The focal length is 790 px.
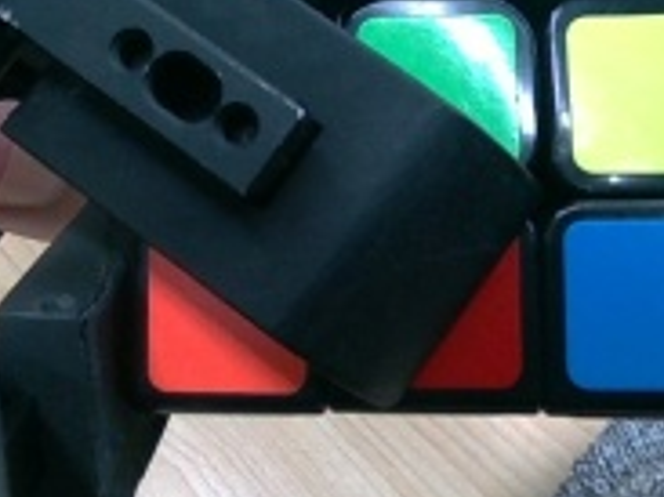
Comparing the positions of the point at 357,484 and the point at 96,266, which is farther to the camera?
the point at 357,484

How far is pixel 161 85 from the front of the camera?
6.0cm

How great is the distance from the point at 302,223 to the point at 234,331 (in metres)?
0.03

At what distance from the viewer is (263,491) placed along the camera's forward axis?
209 millimetres

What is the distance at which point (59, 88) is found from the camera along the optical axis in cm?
6.4

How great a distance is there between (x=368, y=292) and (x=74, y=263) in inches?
1.21

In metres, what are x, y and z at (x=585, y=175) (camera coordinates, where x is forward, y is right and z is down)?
(0.070, 0.023, -0.007)

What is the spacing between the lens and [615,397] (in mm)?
70

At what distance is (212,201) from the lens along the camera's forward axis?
63 mm

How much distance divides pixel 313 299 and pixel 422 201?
0.038ft

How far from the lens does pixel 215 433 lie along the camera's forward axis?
22.1 cm

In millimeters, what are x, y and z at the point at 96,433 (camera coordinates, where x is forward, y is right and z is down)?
(73, -21, 16)

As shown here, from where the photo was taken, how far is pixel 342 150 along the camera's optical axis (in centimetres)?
6.2

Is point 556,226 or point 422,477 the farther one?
point 422,477

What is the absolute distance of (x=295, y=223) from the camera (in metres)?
0.06

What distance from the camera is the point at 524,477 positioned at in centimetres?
22.9

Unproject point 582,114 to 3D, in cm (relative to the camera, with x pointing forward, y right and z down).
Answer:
(7.0, 2.3, -1.2)

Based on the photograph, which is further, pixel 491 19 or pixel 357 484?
pixel 357 484

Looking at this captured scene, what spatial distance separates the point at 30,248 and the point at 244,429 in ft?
0.33

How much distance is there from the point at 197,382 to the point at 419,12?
4.0 centimetres
